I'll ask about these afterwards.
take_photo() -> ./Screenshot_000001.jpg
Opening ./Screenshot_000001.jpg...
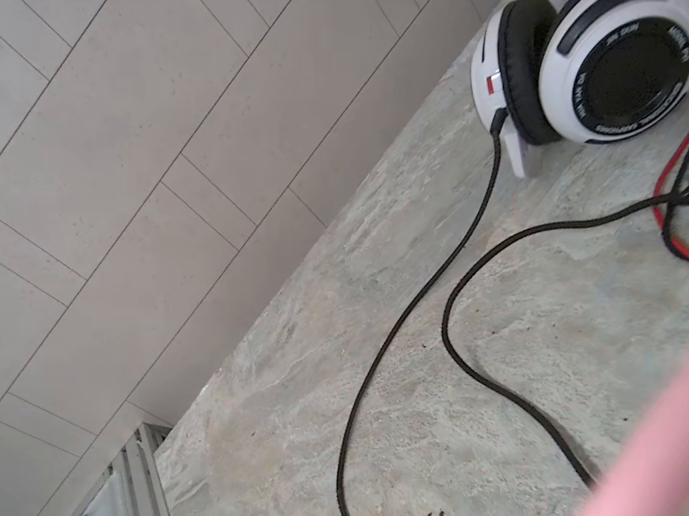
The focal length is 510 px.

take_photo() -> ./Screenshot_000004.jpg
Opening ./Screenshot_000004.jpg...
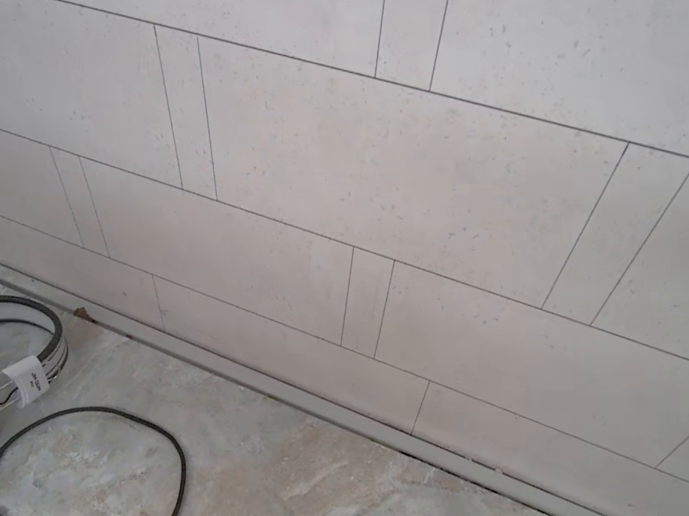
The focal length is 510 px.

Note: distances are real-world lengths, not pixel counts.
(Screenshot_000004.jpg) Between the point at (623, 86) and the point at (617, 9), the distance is 4 centimetres.
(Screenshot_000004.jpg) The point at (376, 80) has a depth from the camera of 37 centimetres.
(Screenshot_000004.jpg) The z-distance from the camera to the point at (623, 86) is 32 centimetres.
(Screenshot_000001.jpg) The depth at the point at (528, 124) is 42 centimetres.
